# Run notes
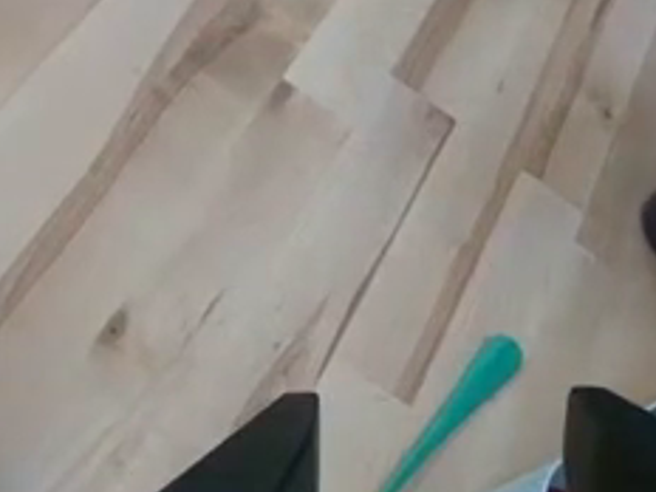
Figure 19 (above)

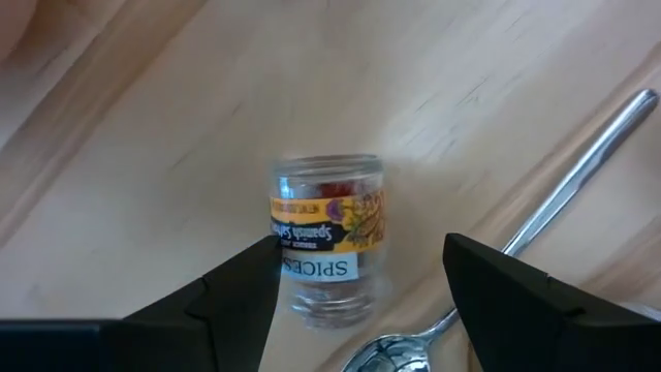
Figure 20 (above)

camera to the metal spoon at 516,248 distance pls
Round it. 15 centimetres
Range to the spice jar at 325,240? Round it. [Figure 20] 10 centimetres
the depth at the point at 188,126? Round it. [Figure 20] 13 centimetres
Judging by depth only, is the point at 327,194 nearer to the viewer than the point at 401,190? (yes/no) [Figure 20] yes
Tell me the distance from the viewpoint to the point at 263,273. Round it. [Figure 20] 9 centimetres
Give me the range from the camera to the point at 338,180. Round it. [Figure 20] 10 centimetres
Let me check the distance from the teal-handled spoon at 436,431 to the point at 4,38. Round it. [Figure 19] 26 centimetres
